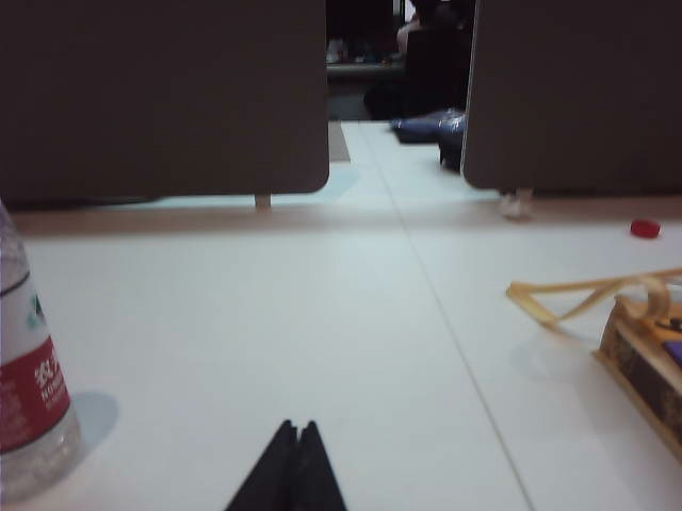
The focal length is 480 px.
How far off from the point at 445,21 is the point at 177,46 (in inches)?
80.07

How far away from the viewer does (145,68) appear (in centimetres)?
62.4

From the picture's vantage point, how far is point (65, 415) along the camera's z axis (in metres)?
0.29

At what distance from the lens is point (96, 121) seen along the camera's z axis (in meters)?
0.65

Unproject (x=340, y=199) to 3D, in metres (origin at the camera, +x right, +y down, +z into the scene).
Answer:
(-0.011, -0.086, 0.766)

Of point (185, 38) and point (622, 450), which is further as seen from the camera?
point (185, 38)

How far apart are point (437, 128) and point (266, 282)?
69.8 cm

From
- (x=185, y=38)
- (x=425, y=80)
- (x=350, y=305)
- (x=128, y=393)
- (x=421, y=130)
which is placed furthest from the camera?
(x=425, y=80)

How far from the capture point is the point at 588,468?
297mm

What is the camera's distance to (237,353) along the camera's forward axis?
1.318 feet

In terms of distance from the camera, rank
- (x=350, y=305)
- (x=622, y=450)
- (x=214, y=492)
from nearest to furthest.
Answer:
(x=214, y=492)
(x=622, y=450)
(x=350, y=305)

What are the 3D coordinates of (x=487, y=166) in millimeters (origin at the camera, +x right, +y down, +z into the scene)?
(209, -130, 724)

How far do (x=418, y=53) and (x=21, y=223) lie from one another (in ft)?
6.88

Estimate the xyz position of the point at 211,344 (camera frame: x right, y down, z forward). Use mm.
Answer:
(-116, 77, 415)

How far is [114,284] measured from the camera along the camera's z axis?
1.687 ft

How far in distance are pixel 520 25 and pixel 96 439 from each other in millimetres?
653

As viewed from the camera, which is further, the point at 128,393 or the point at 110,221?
the point at 110,221

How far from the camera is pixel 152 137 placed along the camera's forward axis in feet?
2.19

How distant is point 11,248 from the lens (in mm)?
245

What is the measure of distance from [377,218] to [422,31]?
6.459 feet

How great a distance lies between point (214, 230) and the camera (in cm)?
65.1
